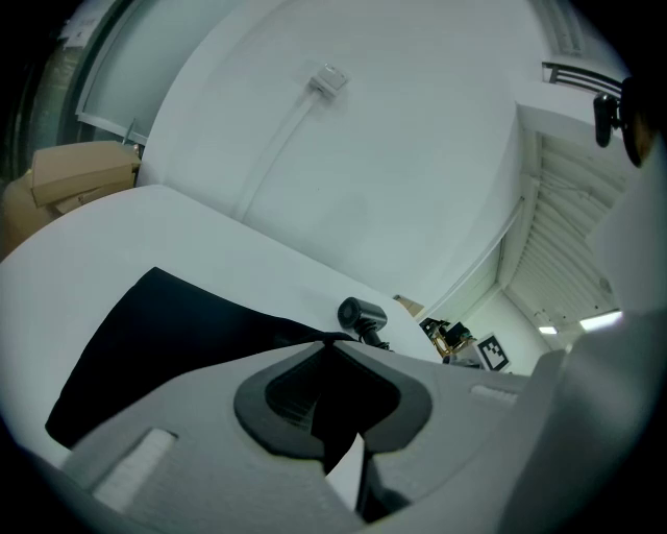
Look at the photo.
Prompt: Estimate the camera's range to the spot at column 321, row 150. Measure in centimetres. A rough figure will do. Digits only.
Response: 43

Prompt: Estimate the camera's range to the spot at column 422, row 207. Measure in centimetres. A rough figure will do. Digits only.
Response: 67

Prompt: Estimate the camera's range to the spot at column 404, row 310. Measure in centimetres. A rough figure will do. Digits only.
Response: 78

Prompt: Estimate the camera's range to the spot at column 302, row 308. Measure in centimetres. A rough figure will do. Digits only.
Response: 33

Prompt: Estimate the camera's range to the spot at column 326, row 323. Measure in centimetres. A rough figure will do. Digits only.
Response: 34

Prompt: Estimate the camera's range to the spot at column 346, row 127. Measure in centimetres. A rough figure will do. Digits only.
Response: 40

